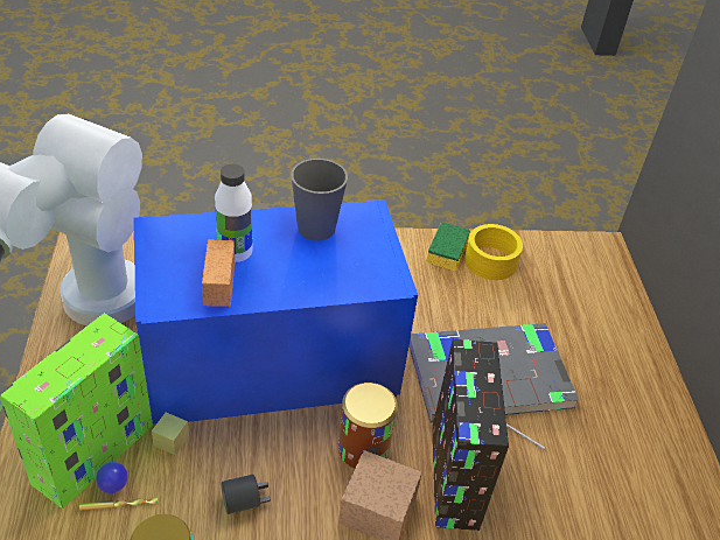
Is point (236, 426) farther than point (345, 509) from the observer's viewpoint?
Yes

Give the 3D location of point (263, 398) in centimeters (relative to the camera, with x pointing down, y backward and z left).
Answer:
(18.4, -120.5, 13.9)

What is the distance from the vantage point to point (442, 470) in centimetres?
109.1

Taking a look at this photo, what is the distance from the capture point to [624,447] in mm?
1235

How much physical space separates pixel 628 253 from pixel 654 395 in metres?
0.330

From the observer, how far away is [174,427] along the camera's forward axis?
1.158 meters

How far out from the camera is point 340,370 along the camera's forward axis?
47.09 inches

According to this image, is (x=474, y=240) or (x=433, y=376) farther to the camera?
(x=474, y=240)

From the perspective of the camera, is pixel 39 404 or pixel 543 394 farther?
pixel 543 394

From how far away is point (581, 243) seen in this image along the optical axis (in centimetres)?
155.8

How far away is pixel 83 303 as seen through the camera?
4.291 feet

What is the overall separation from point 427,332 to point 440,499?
317 mm

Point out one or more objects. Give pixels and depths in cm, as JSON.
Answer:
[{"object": "ball", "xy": [111, 477], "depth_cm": 109.2}, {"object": "can", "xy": [367, 422], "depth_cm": 109.7}, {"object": "sponge", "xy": [448, 246], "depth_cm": 147.6}, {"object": "box", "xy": [468, 435], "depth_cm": 99.0}]

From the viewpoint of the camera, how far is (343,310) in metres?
1.109

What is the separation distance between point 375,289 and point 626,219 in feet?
2.166

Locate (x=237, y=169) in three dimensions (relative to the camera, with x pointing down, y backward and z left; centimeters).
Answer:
(-12.7, -106.6, 15.5)

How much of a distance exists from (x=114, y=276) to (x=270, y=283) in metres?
0.315

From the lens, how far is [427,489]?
1.159m
